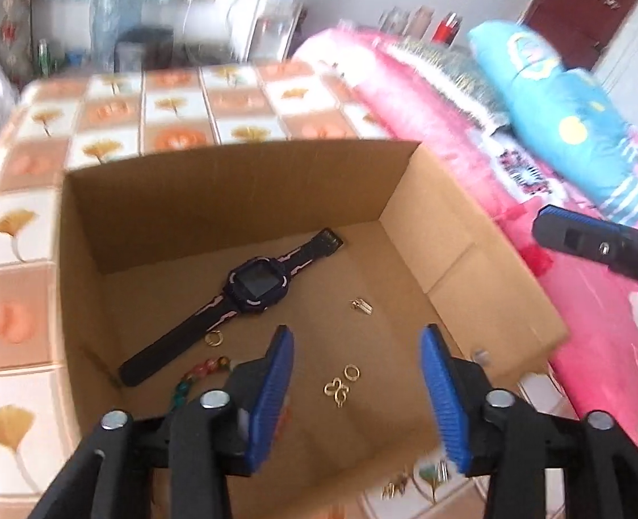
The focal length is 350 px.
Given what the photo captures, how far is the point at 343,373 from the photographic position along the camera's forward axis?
265mm

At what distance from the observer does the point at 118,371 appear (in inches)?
8.24

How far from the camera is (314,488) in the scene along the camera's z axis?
7.67 inches

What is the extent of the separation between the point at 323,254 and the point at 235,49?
68.43 inches

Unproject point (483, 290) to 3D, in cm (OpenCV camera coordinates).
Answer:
(13.8, 2.7, 27.0)

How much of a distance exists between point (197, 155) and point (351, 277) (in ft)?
0.577

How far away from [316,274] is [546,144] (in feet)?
1.762

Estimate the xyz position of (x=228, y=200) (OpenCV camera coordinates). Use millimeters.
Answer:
(-71, -45, 262)

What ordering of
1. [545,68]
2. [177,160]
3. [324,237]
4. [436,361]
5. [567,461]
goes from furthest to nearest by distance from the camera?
[545,68] > [324,237] > [177,160] > [436,361] > [567,461]

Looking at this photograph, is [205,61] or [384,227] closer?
[384,227]

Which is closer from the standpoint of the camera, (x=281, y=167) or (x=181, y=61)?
(x=281, y=167)

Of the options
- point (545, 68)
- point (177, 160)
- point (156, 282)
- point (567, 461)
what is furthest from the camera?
point (545, 68)

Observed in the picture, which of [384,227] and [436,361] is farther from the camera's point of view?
[384,227]

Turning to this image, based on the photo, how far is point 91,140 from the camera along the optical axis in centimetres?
34.3

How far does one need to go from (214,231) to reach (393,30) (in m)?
1.186

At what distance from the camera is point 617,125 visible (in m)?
0.697

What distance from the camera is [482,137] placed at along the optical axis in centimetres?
54.1

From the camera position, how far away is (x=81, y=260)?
187mm

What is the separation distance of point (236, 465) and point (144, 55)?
1.522 m

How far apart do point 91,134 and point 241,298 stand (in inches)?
11.95

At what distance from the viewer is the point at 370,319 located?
30.1cm

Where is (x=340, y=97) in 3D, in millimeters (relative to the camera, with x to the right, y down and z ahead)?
(29, -251, 501)

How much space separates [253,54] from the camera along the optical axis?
1.536 m
